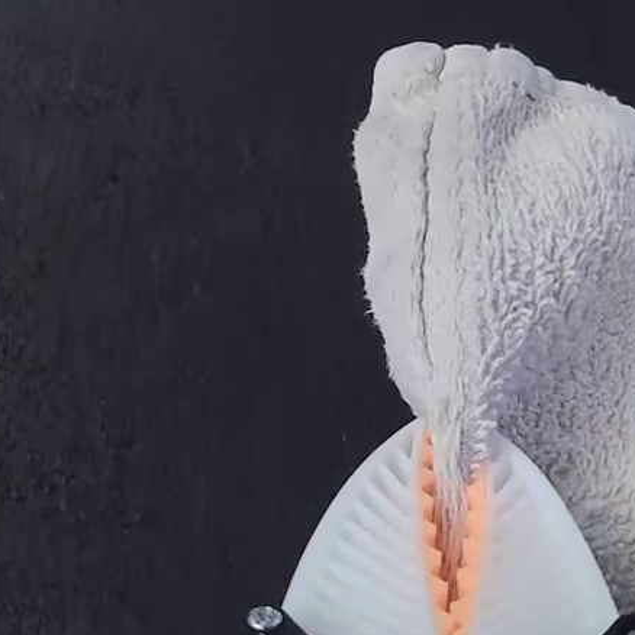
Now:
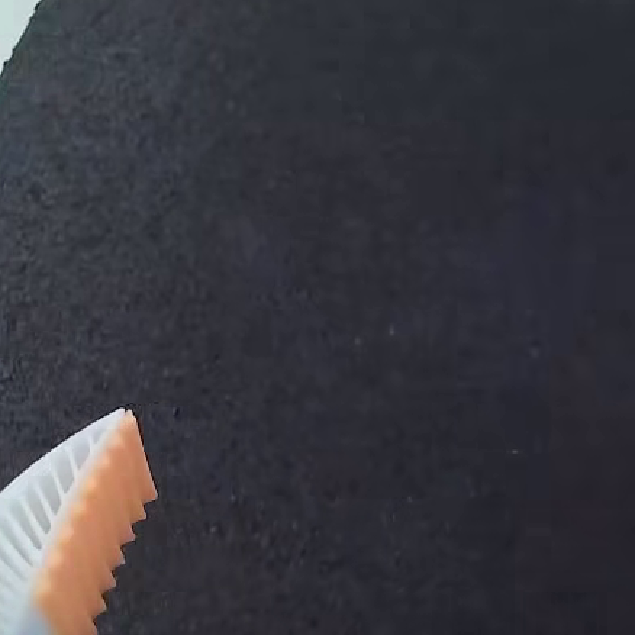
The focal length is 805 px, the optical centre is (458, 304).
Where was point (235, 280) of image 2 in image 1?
[29, 203]
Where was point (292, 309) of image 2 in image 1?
[84, 227]
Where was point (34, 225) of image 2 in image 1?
out of view
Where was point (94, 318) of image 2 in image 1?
out of view
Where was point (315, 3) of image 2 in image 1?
out of view
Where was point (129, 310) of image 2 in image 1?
out of view
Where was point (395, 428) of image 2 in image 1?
[198, 358]
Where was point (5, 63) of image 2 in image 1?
out of view
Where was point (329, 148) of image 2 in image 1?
[134, 33]
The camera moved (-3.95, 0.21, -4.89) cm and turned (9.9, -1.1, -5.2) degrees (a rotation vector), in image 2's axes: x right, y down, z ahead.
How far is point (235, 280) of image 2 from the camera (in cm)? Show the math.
In image 1: (29, 203)
Lens distortion: too large to triangulate
Estimated depth ≈ 23.0 cm
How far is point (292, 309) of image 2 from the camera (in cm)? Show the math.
In image 1: (84, 227)
Lens distortion: too large to triangulate
Estimated depth ≈ 22.8 cm
